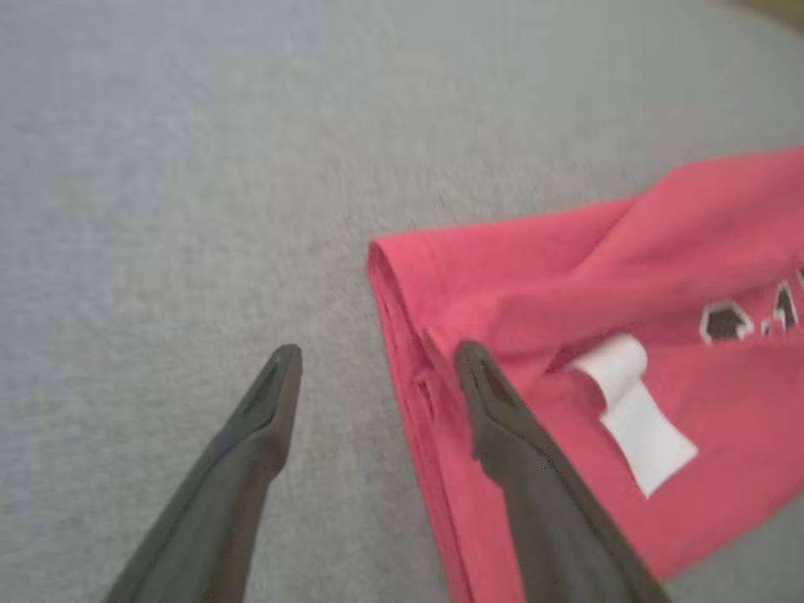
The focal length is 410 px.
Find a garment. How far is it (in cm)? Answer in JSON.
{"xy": [764, 266], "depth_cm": 17.7}
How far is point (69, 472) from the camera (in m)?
0.105
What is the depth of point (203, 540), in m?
0.058
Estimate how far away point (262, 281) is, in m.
0.135
